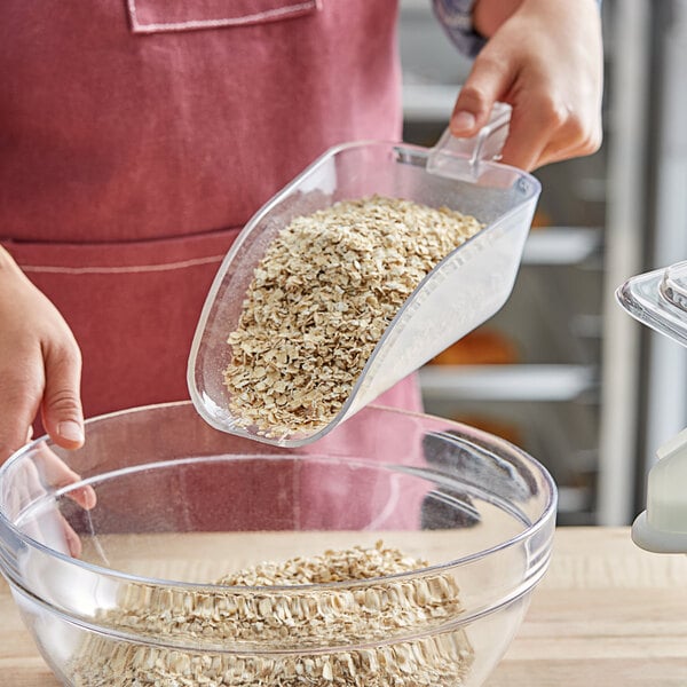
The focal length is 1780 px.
required jaw opening for the clear plastic scoop located at <432, 297>	0.110 m
the clear plastic scoop located at <432, 297> depth (from camera)	0.797 m
